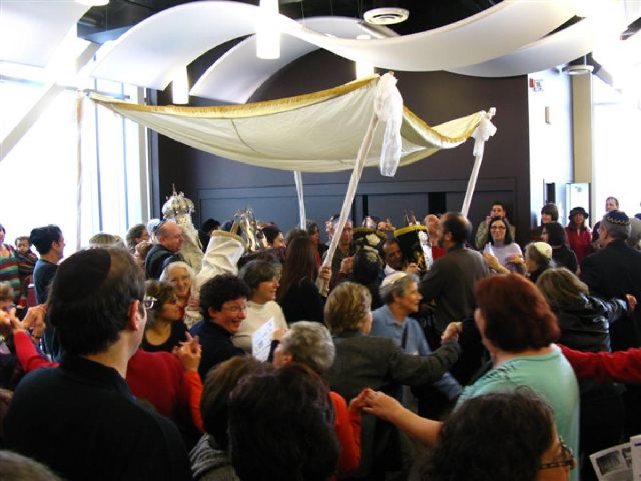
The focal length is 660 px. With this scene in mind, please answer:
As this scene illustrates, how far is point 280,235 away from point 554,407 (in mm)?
4518

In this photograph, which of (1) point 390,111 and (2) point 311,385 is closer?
(2) point 311,385

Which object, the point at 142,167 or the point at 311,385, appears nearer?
the point at 311,385

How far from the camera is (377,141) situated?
16.9 ft

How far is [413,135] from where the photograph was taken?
5.05 m

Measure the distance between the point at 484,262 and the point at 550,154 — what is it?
23.9ft

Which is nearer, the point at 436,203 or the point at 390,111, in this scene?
the point at 390,111

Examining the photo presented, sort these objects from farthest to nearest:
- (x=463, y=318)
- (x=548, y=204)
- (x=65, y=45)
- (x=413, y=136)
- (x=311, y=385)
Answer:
(x=65, y=45), (x=548, y=204), (x=413, y=136), (x=463, y=318), (x=311, y=385)

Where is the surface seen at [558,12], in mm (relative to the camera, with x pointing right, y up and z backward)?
(2193, 2100, -6117)

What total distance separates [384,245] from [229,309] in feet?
7.14

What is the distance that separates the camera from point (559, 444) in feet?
4.25

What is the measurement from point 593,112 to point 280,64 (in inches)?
236

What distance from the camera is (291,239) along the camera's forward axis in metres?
4.09

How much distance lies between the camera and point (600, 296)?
13.0 ft

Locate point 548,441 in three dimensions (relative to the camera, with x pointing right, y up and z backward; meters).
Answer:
(0.42, -0.37, -1.21)

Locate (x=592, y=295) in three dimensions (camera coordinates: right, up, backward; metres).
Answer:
(1.60, -0.32, -3.90)

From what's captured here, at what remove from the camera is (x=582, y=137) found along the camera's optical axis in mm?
12312

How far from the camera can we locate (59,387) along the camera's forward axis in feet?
4.19

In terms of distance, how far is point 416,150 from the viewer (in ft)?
19.7

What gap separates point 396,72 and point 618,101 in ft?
17.0

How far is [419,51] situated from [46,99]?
5322 millimetres

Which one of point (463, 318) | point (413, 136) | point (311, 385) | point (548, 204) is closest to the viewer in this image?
point (311, 385)

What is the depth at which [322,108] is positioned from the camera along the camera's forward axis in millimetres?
4320
